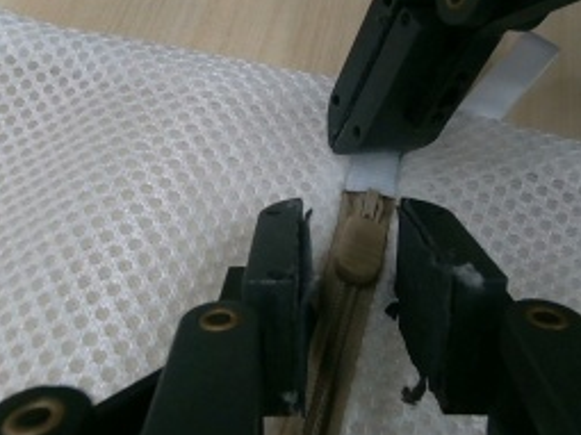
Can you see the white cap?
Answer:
no
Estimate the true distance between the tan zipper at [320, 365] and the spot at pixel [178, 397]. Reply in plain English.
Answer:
I get 2.3 in.
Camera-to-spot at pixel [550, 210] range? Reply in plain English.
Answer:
Depth: 4.6 in.
